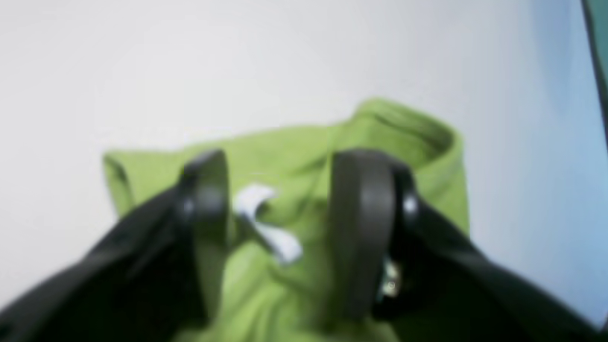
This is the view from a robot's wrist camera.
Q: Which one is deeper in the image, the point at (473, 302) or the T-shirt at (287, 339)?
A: The T-shirt at (287, 339) is the more distant one.
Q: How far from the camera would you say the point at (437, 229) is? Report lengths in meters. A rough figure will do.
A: Approximately 0.09 meters.
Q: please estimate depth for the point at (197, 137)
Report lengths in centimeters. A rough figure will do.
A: The point at (197, 137) sits about 15 centimeters away.
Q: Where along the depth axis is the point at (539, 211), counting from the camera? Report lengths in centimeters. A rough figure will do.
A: 32 centimeters or so.
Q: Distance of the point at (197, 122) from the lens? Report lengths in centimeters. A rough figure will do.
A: About 15 centimeters from the camera.
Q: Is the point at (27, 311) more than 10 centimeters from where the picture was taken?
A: nope
